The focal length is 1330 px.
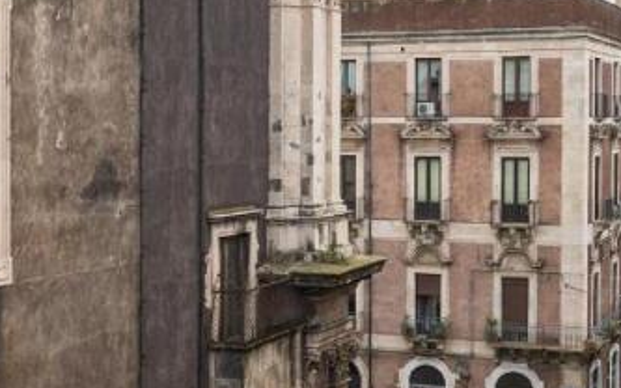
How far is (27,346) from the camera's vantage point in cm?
1370

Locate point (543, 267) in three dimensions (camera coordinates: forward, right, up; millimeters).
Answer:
(37843, 6647, -2102)

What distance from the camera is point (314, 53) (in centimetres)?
1946

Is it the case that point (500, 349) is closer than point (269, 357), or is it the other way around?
point (269, 357)

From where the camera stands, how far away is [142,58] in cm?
1561

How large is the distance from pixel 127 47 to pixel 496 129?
23707 mm

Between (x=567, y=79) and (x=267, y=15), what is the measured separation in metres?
19.8

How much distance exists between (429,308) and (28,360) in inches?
1037

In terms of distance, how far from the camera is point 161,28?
16.0m

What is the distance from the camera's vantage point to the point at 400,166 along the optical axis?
39263mm

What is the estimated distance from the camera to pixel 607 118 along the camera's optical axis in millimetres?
40122

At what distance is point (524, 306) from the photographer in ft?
125

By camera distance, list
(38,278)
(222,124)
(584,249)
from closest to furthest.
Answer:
(38,278)
(222,124)
(584,249)

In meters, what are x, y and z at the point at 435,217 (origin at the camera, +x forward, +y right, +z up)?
(38.80, 3.65, -0.68)

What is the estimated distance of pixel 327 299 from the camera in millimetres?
19983

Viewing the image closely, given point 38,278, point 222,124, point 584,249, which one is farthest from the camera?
point 584,249

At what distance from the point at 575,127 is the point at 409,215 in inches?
217

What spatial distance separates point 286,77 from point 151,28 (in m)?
3.77

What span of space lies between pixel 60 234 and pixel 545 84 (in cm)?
2529

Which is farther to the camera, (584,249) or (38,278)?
(584,249)

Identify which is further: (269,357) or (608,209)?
(608,209)

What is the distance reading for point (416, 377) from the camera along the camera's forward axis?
129 ft

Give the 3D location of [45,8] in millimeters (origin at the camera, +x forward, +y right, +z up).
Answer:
(13859, -2738, 1922)
